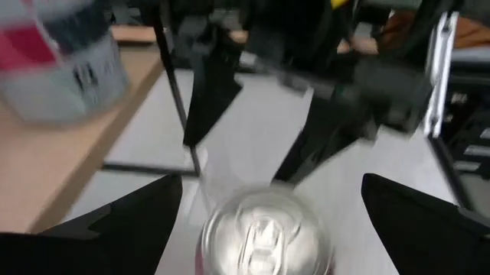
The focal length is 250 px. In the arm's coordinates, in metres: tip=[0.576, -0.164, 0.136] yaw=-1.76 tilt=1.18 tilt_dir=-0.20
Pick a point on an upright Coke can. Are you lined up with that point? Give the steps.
Upright Coke can: pixel (263, 234)
Where the gripper would land if lowered vertically: (266, 219)
Error right in the picture ≈ -0.002 m
Error up in the picture ≈ -0.006 m
Picture right, in the arm's axes = (cos(yaw), sin(yaw)) = (cos(-1.76), sin(-1.76)) = (-0.188, -0.982)
Picture up, in the arm's axes = (-sin(yaw), cos(yaw)) = (0.982, -0.188)
Move = error right × picture right + error up × picture up = -0.002 × (-0.188, -0.982) + (-0.006) × (0.982, -0.188) = (-0.006, 0.003) m
Goal = tip + move = (0.576, -0.164) + (-0.006, 0.003) = (0.570, -0.161) m
Distance to move = √((-0.006)² + 0.003²) = 0.007 m
Lined up (within 0.02 m)? 0.007 < 0.02, so yes
